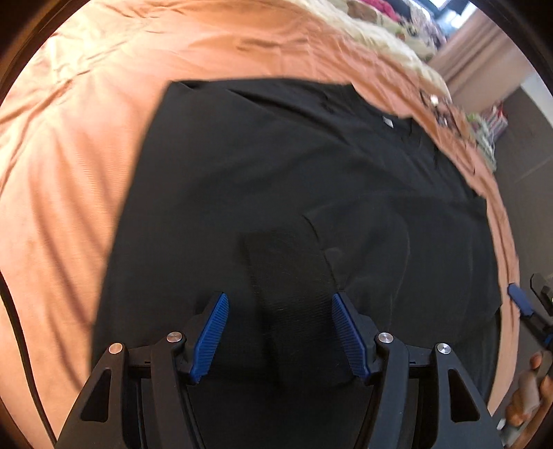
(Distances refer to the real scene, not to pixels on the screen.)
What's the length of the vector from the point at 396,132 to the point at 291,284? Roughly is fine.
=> 12 in or so.
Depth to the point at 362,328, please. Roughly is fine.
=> That's 3 in.
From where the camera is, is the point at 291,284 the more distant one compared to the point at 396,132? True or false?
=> false
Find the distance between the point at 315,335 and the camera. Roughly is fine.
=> I'd say 5 in.
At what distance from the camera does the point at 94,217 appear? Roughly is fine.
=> Estimated at 4 in.
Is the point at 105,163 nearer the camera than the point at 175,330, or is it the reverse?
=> The point at 175,330 is closer to the camera.
